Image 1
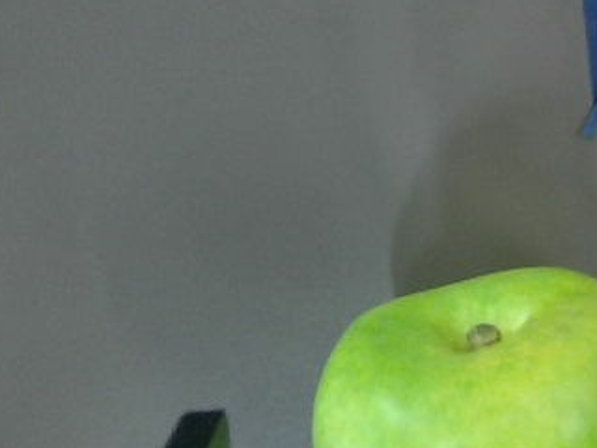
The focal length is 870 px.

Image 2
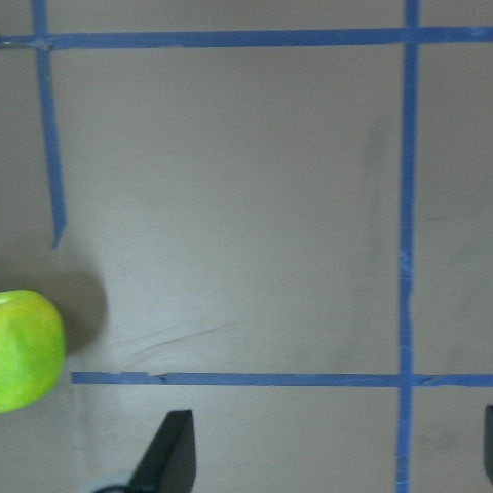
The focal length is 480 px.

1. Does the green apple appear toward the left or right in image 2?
left
